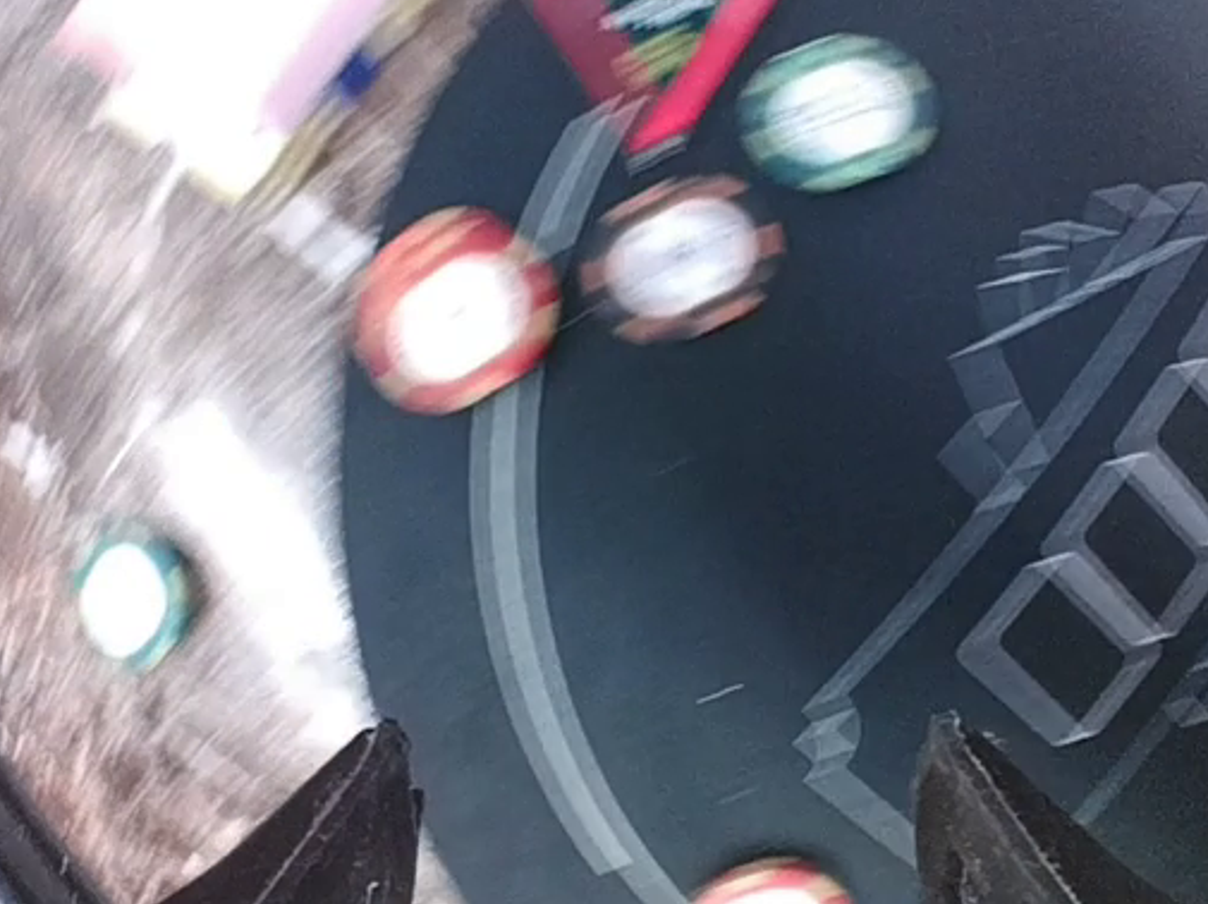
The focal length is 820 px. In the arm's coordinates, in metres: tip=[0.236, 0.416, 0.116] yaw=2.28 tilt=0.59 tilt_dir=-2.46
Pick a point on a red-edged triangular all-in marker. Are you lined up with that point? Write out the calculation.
Red-edged triangular all-in marker: at (651, 25)
Where the gripper would land: (660, 633)
Error right in the picture ≈ -0.001 m
Error up in the picture ≈ 0.158 m
Picture right, in the arm's axes = (cos(yaw), sin(yaw)) = (cos(2.28), sin(2.28)) = (-0.651, 0.759)
Picture up, in the arm's axes = (-sin(yaw), cos(yaw)) = (-0.759, -0.651)
Move = error right × picture right + error up × picture up = -0.001 × (-0.651, 0.759) + 0.158 × (-0.759, -0.651) = (-0.119, -0.104) m
New position = tip + move = (0.236, 0.416) + (-0.119, -0.104) = (0.117, 0.312) m
Distance to move = √((-0.119)² + (-0.104)²) = 0.158 m
Lined up (within 0.02 m)? 0.158 ≥ 0.02, so no
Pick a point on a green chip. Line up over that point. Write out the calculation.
Green chip: at (838, 108)
Where the gripper would land: (660, 633)
Error right in the picture ≈ 0.046 m
Error up in the picture ≈ 0.130 m
Picture right, in the arm's axes = (cos(yaw), sin(yaw)) = (cos(2.28), sin(2.28)) = (-0.651, 0.759)
Picture up, in the arm's axes = (-sin(yaw), cos(yaw)) = (-0.759, -0.651)
Move = error right × picture right + error up × picture up = 0.046 × (-0.651, 0.759) + 0.130 × (-0.759, -0.651) = (-0.129, -0.050) m
New position = tip + move = (0.236, 0.416) + (-0.129, -0.050) = (0.107, 0.366) m
Distance to move = √((-0.129)² + (-0.050)²) = 0.138 m
Already lined up (within 0.02 m)? 0.138 ≥ 0.02, so no
